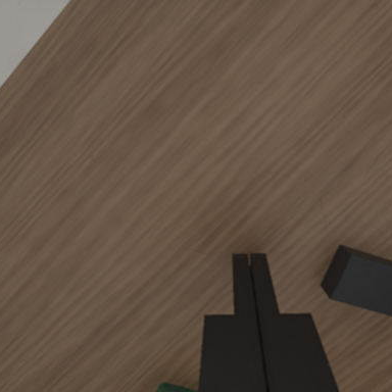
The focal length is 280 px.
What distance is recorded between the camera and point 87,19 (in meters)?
0.12

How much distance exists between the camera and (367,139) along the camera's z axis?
0.13 metres

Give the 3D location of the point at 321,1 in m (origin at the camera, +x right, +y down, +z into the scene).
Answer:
(0.054, -0.083, 0.117)

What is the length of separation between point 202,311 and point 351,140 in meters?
0.12

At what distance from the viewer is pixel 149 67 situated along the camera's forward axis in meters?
0.13

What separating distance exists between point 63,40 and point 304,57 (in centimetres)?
10.4

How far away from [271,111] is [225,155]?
0.03 m

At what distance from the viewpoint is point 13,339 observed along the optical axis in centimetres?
16.3

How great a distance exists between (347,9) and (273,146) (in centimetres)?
6.5

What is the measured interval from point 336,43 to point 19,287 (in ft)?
0.63

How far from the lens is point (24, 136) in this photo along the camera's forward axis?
5.32 inches

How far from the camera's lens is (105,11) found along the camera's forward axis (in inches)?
4.77

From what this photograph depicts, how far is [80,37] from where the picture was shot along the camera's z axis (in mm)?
124

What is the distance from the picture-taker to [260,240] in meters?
0.14

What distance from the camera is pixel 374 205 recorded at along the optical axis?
13.8 centimetres

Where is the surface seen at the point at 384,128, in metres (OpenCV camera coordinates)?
(0.091, -0.033, 0.129)

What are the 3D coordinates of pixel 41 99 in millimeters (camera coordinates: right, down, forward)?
(-67, -42, 131)
